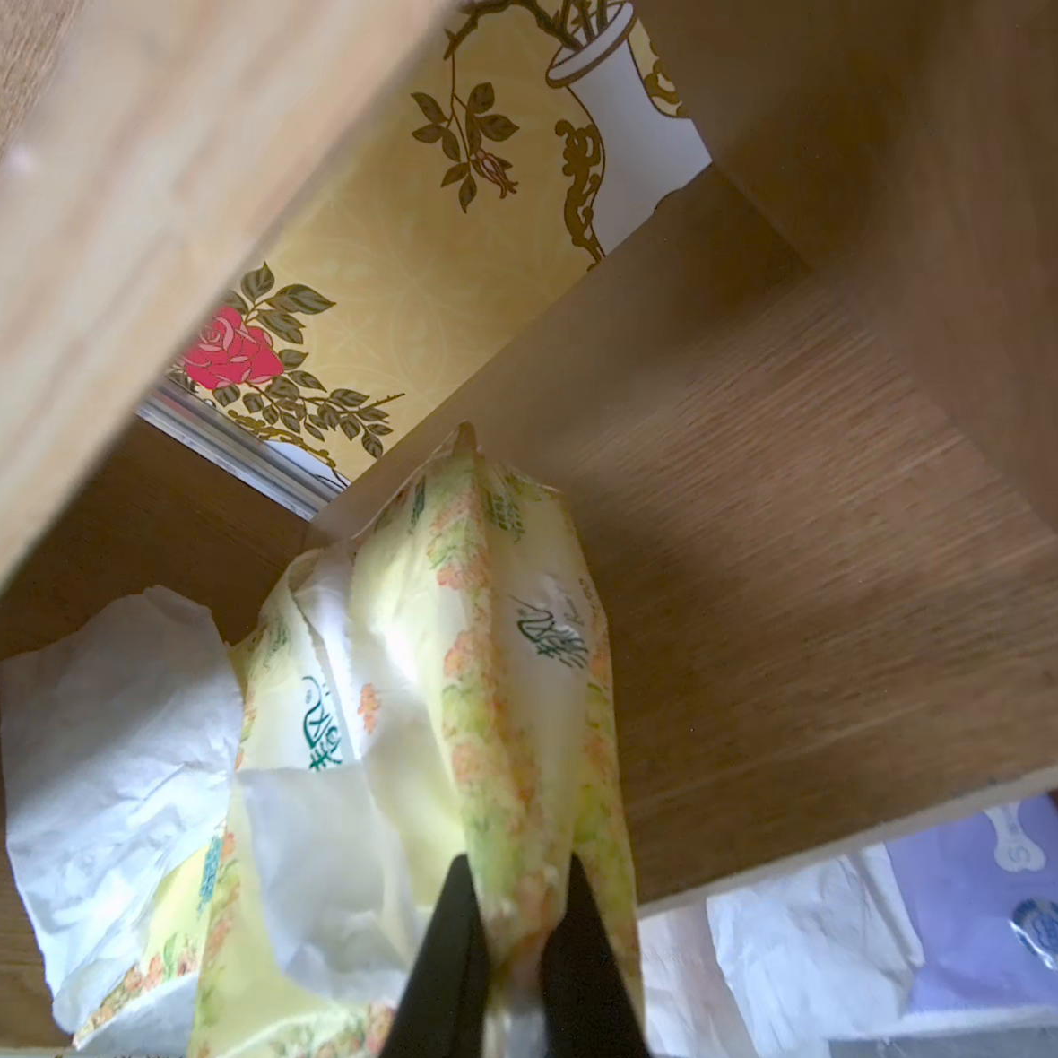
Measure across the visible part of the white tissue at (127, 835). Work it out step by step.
Real span ≈ 12.4 cm
Edges: (114, 601), (135, 962)
Apparent span = √((135 − 114)² + (962 − 601)²) = 362 px
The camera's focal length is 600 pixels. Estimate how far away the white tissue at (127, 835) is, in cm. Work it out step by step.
Distance from the camera = focal length × real span / apparent span = 600 × 12.4 / 362 = 20.6 cm
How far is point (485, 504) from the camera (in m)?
0.136
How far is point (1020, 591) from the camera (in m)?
0.125
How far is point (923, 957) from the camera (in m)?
0.172
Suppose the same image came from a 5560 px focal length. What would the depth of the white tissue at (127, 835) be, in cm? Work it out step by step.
Distance from the camera = focal length × real span / apparent span = 5560 × 12.4 / 362 = 190.5 cm
